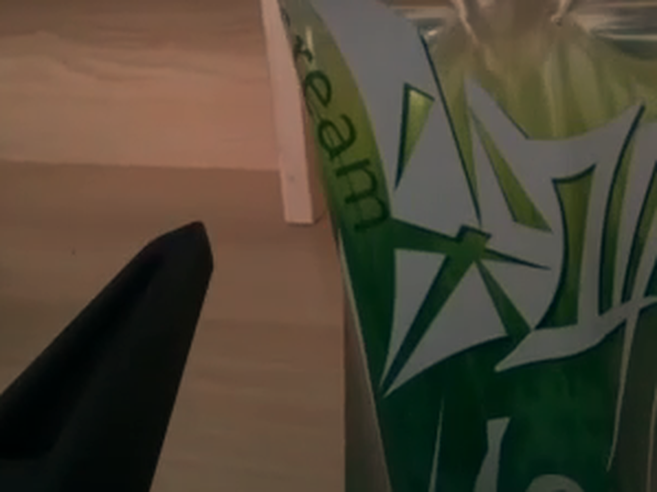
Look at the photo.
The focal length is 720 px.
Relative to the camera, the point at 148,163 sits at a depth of 59.9 cm.
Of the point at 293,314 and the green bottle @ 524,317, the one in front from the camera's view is the green bottle @ 524,317.
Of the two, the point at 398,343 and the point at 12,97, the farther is the point at 12,97.
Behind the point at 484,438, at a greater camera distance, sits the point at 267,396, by 18.1 cm.
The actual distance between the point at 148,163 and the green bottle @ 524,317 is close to 54.4 cm.
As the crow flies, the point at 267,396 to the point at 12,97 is 44.8 cm.
